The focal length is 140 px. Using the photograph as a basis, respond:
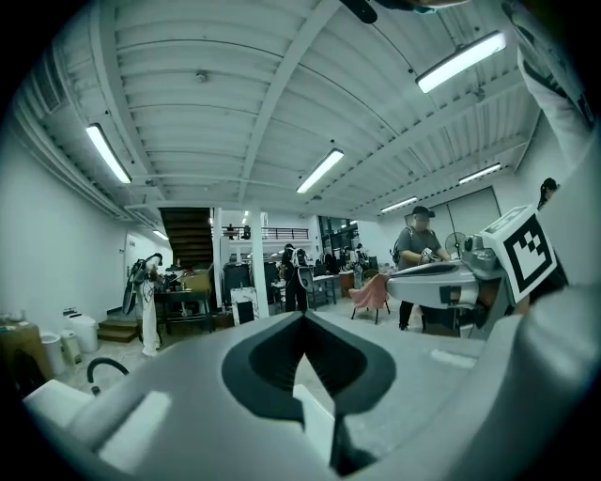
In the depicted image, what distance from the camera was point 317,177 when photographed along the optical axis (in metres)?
2.219

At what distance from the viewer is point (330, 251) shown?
4.833m

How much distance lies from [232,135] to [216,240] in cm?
226.2

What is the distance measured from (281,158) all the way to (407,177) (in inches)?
116.50

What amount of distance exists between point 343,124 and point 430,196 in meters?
4.699

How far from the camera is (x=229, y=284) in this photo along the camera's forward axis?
2.791 meters

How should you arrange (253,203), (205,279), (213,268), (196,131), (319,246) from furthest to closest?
(319,246) > (253,203) > (213,268) > (205,279) > (196,131)

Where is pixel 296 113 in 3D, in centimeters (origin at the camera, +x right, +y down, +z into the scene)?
(-7.9, -152.0, 133.5)

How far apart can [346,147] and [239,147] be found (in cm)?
163.2

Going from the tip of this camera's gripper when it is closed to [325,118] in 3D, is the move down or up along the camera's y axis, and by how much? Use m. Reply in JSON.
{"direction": "up", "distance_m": 1.600}

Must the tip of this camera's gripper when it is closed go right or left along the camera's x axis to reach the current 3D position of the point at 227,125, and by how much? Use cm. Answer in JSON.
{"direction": "left", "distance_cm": 92.3}

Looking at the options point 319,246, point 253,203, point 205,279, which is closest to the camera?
point 205,279

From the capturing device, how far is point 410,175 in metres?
2.722

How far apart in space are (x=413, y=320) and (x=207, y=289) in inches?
146.12

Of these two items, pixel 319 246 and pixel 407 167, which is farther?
pixel 319 246

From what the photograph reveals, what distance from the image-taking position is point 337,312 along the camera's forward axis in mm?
2958

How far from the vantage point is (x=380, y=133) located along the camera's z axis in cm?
165.3

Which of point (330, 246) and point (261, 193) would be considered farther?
point (330, 246)

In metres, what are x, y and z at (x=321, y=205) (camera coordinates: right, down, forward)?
(0.558, -1.103, 4.160)

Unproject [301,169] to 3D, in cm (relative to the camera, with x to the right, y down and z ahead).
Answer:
(-2.0, -133.9, 245.4)

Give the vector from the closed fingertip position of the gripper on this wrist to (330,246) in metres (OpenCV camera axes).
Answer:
(0.927, 0.107, 4.734)

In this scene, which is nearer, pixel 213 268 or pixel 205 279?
pixel 205 279

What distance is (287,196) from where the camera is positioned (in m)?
3.437

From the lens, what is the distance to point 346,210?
15.081 ft

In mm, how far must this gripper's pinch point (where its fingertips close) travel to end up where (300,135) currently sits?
2195

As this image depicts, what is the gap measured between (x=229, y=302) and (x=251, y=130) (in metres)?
3.129

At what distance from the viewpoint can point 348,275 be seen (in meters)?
4.030
